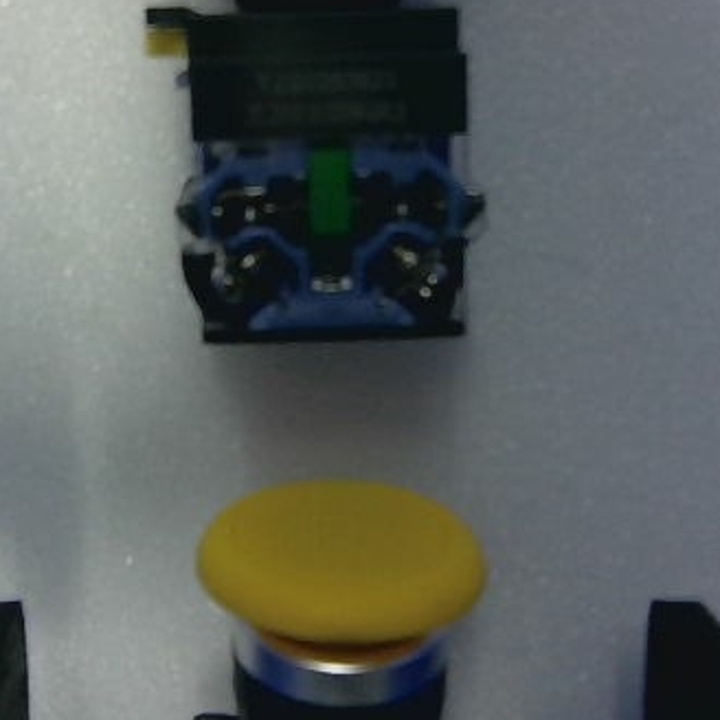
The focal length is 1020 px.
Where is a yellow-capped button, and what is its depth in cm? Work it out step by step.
Pixel: (328, 560)
Endpoints: (198, 563), (484, 563)
Size in pixels = 484 - 198 = 286 px
Physical size: about 4.1 cm
Depth = focal length * physical size / size in pixels = 1020 * 4.1 / 286 = 14.6 cm
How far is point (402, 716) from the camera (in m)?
0.133
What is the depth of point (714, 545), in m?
0.158
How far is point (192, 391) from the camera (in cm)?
15.4
